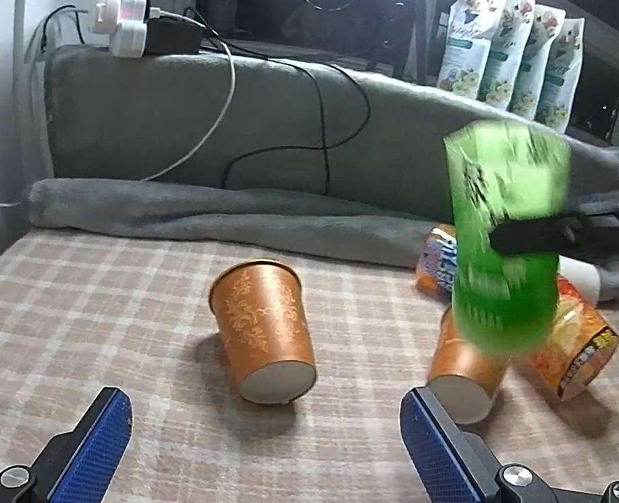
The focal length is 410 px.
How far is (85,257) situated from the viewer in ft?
1.229

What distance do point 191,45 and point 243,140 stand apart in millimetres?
128

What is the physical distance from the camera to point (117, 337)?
29.0cm

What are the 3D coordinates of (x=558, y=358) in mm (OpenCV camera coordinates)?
(215, 86, 299)

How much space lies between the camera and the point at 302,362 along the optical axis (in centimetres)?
24.6

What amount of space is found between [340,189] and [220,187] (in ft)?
0.458

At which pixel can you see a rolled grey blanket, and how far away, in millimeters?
[221,221], 440 millimeters

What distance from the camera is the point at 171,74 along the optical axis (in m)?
0.405

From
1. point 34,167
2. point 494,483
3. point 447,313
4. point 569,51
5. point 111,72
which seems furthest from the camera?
point 569,51

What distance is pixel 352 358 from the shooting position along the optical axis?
0.326 meters

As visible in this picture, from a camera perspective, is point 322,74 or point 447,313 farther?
point 322,74

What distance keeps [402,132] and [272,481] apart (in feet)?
1.242

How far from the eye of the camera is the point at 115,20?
360 millimetres

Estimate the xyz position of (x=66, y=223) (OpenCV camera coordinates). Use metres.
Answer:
(-0.269, -0.035, 0.404)

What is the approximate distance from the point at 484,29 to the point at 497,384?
0.542m

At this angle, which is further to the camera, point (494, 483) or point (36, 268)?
point (36, 268)

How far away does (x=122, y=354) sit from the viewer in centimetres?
27.8

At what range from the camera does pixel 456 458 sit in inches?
3.21
